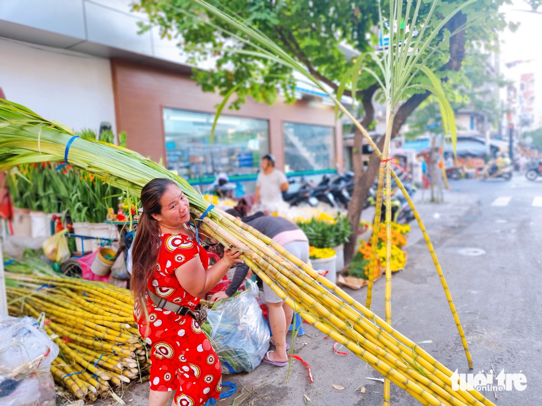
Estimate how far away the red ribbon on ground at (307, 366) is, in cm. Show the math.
Edge pixels: (291, 354), (313, 381)
True size ~ 27.9 cm
Apparent size = sqrt((313 - 291)**2 + (381 - 354)**2) = 35 px
Focal length ~ 350 px
Distance = focal length * true size / apparent size = 350 * 27.9 / 35 = 279.0 cm
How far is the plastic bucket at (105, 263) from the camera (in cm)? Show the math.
Edge pixels: (109, 248), (97, 274)
True size ~ 30.5 cm
Apparent size = sqrt((109 - 97)**2 + (274 - 248)**2) = 29 px
Distance = focal length * true size / apparent size = 350 * 30.5 / 29 = 368.1 cm
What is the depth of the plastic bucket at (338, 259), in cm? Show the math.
Edge pixels: (337, 245), (338, 271)
True size ~ 36.8 cm
Apparent size = sqrt((338 - 337)**2 + (271 - 245)**2) = 26 px
Distance = focal length * true size / apparent size = 350 * 36.8 / 26 = 495.4 cm
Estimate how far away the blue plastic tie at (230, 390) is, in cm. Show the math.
Edge pixels: (221, 385), (236, 385)
True size ~ 10.6 cm
Apparent size = 236 - 221 = 15 px
Distance = focal length * true size / apparent size = 350 * 10.6 / 15 = 247.3 cm
